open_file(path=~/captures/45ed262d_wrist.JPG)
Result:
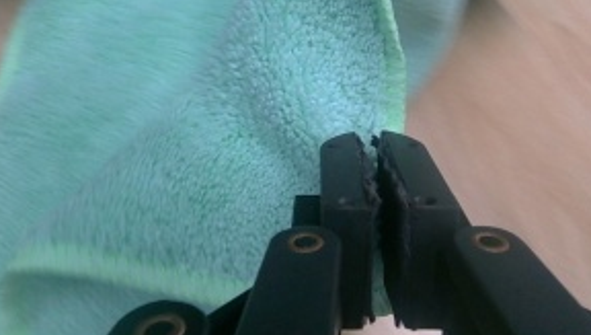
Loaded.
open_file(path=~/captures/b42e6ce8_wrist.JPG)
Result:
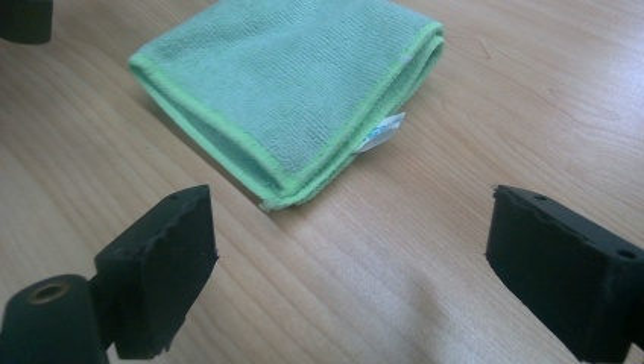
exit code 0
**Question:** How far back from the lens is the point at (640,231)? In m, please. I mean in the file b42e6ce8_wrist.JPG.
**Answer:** The point at (640,231) sits about 0.144 m away.

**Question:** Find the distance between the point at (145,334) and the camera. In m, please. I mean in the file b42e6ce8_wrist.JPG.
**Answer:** Somewhere near 0.063 m.

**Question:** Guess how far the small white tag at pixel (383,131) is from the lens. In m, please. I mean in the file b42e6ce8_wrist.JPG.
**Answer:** I'd estimate 0.156 m.

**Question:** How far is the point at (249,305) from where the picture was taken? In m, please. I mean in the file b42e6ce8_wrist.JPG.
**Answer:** 0.133 m or so.

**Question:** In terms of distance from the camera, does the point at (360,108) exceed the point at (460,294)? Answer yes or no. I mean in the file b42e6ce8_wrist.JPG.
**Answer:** yes

